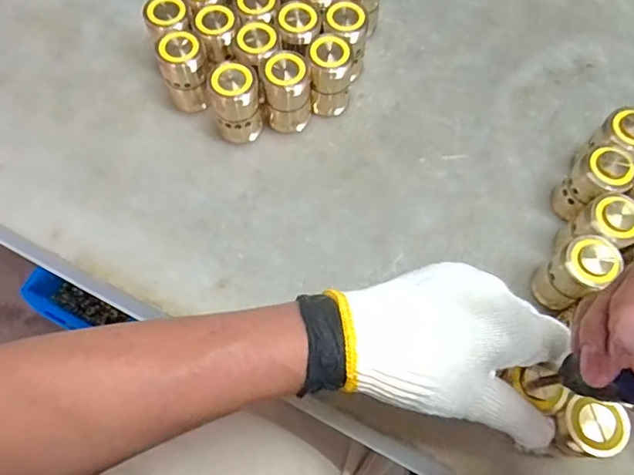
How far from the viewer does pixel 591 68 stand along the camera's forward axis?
47.4 centimetres

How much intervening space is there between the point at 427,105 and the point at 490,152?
0.227 ft

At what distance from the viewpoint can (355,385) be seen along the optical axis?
11.12 inches

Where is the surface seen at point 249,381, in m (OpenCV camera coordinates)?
(-0.036, 0.076, 0.271)

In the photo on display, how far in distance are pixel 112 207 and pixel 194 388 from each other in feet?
0.67

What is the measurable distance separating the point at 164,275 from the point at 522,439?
27.1 centimetres

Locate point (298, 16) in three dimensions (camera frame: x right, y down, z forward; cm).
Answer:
(-1.6, -18.1, 42.1)

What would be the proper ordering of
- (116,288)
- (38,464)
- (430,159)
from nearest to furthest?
(38,464) → (116,288) → (430,159)

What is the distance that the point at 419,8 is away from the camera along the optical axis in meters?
0.50

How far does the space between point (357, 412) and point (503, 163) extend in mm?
242

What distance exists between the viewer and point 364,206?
421 mm

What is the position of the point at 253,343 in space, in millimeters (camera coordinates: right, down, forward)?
(-34, 57, 274)

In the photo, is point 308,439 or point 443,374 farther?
point 308,439

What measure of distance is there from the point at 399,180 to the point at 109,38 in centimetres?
30.3

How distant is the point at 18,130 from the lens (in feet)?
1.44

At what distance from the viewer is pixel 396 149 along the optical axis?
0.44m

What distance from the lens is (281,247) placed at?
40.6cm

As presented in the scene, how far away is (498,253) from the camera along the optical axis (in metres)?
0.41

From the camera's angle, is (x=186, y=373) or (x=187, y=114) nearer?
(x=186, y=373)

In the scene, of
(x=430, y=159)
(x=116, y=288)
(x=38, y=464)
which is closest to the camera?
(x=38, y=464)

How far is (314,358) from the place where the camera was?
274 mm

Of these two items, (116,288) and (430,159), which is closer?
(116,288)

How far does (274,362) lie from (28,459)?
0.414 feet
